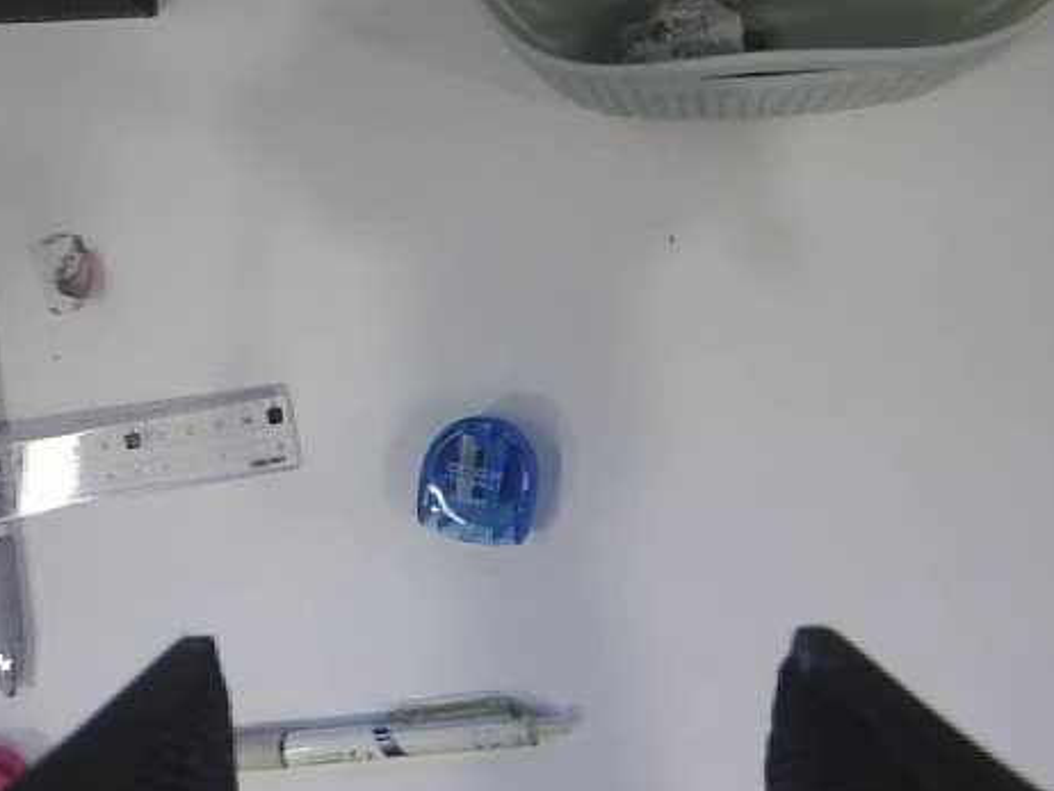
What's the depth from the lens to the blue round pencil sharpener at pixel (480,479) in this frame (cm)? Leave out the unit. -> 34.9
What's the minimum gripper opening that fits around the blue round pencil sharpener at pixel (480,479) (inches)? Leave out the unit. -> 1.5
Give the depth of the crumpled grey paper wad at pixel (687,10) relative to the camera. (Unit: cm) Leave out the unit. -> 33.9
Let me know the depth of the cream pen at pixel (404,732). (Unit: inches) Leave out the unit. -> 14.3
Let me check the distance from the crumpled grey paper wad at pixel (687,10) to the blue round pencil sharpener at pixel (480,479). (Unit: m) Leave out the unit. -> 0.156
